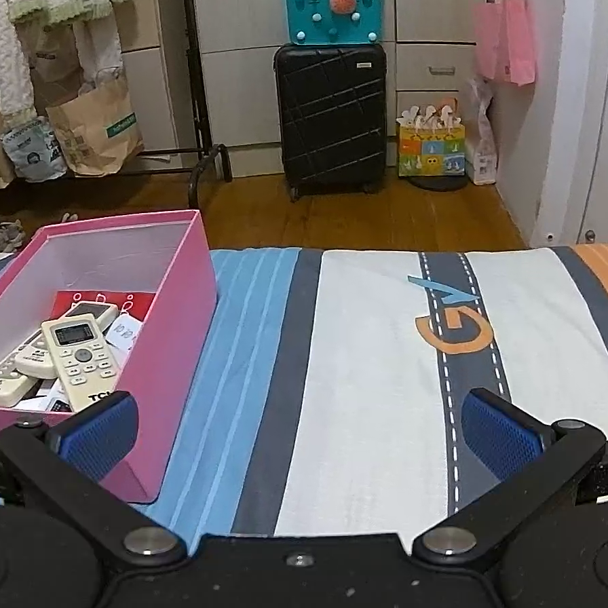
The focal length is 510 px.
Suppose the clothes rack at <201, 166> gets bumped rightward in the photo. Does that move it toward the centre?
Yes

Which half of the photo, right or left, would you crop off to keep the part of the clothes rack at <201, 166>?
Right

